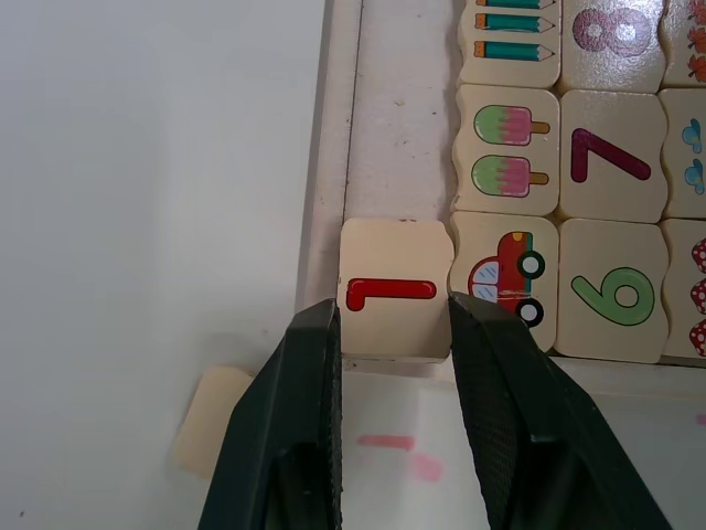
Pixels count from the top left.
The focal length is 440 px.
Quick check: how far is the spot at (624, 109) from the spot at (427, 71)? (Unit: mm)
=> 55 mm.
From this vantage point, how far off is the spot at (427, 71)? (Unit: mm)
=> 123 mm.
What is the distance between the spot at (479, 99) and the spot at (477, 396), measured point to point? (Unit: mm)
=> 80 mm.
How far away from the viewer does the spot at (479, 99) sit? (Unit: mm)
=> 118 mm.
How far off is the spot at (477, 396) from whoever took this picture? (Unit: mm)
=> 81 mm.
